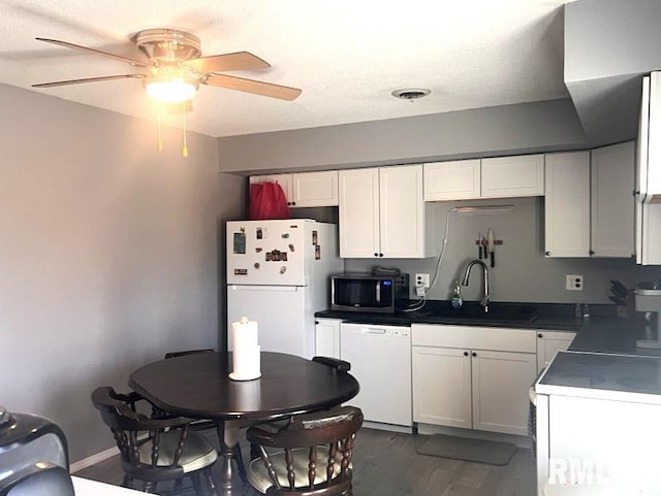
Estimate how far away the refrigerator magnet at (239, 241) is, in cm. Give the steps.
Edge pixels: (239, 232), (239, 254)
Physical size ≈ 17.3 cm
Size in the image = 254 - 232 = 22 px
Focal length ≈ 590 px
Distance from the camera = focal length × physical size / size in the image = 590 × 17.3 / 22 = 464.0 cm
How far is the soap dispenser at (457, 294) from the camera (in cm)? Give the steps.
Edge pixels: (455, 282), (459, 309)
Physical size ≈ 20.4 cm
Size in the image = √((459 - 455)² + (309 - 282)²) = 27 px
Distance from the camera = focal length × physical size / size in the image = 590 × 20.4 / 27 = 445.8 cm
